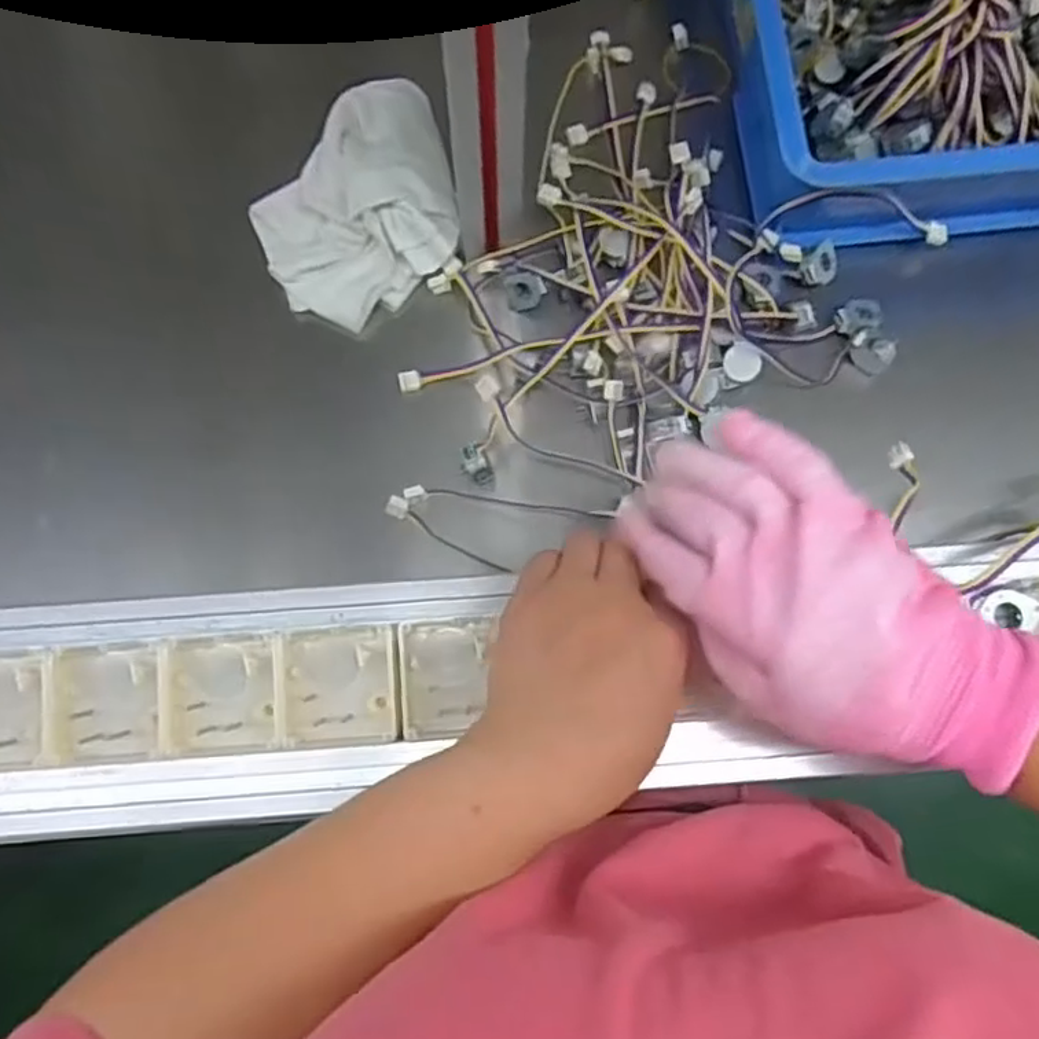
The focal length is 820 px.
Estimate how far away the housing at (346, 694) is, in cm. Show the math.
Endpoints: (338, 627), (338, 746)
True span ≈ 5.2 cm
Span in the image = 746 - 627 = 119 px
Depth = focal length × true span / span in the image = 820 × 5.2 / 119 = 35.8 cm
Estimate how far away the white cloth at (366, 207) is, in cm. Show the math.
Endpoints: (437, 123), (289, 308)
True span ≈ 16.0 cm
Span in the image = √((437 - 289)² + (308 - 123)²) = 237 px
Depth = focal length × true span / span in the image = 820 × 16.0 / 237 = 55.4 cm
